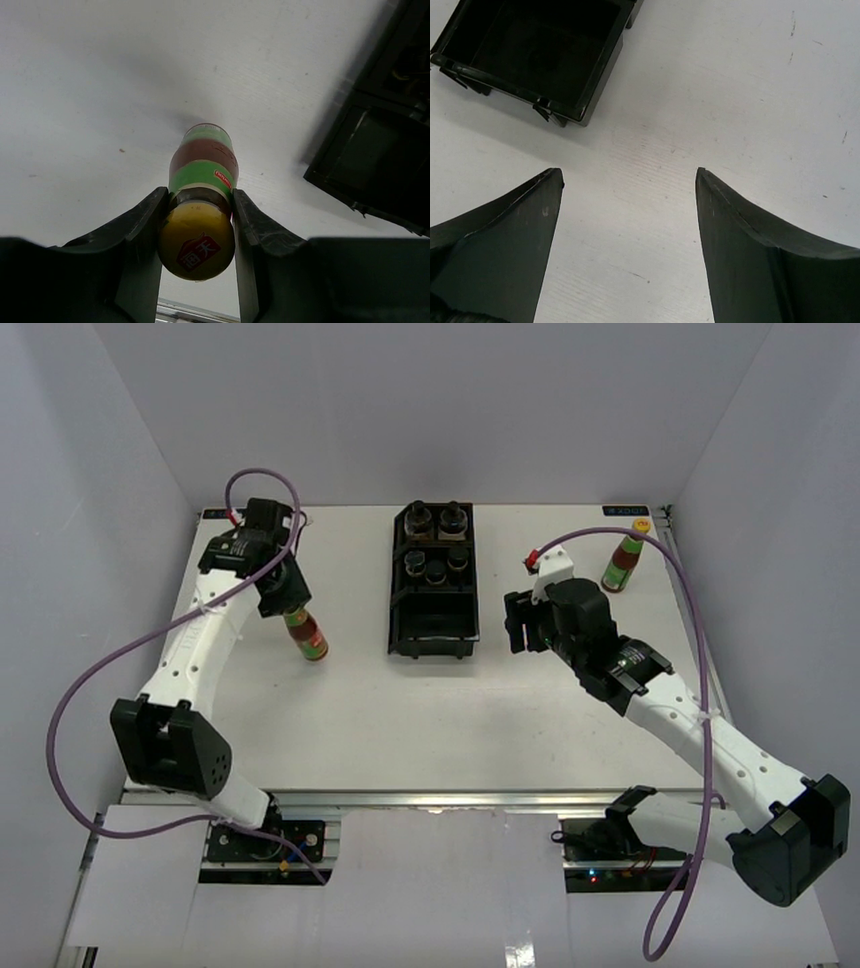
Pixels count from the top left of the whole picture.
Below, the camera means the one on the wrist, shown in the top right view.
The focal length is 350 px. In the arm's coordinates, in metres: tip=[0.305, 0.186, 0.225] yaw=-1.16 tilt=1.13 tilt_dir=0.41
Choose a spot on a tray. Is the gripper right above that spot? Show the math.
Tray: at (505, 89)
Where the gripper would land: (632, 204)
Gap right in the picture: about -0.108 m
Gap up in the picture: about 0.088 m
Picture right, in the arm's axes = (cos(yaw), sin(yaw)) = (cos(-1.16), sin(-1.16)) = (0.399, -0.917)
Picture up, in the arm's axes = (-sin(yaw), cos(yaw)) = (0.917, 0.399)
Move = gap right * picture right + gap up * picture up = -0.108 * (0.399, -0.917) + 0.088 * (0.917, 0.399) = (0.038, 0.134) m
Goal = tip + move = (0.305, 0.186) + (0.038, 0.134) = (0.343, 0.320) m
Length of the move = sqrt(0.038^2 + 0.134^2) = 0.139 m
Lined up (within 0.02 m)? 0.139 >= 0.02, so no
